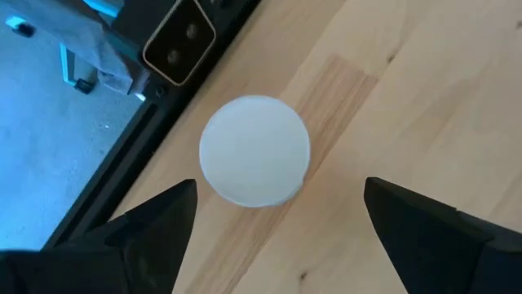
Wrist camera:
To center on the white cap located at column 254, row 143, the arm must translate left.
